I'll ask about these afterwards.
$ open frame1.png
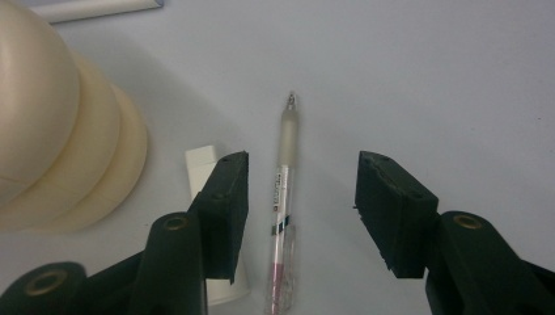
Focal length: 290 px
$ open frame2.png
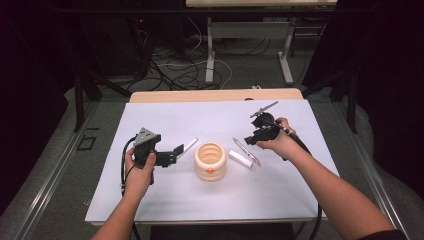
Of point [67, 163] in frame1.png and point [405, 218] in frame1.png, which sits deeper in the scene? point [67, 163] in frame1.png
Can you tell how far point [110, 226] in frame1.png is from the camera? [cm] about 18.2 cm
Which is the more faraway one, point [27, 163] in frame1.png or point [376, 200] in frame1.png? point [27, 163] in frame1.png
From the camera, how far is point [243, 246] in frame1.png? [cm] about 17.4 cm
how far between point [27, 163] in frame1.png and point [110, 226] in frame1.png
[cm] about 8.7 cm
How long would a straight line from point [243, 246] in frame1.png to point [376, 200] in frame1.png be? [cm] about 11.0 cm
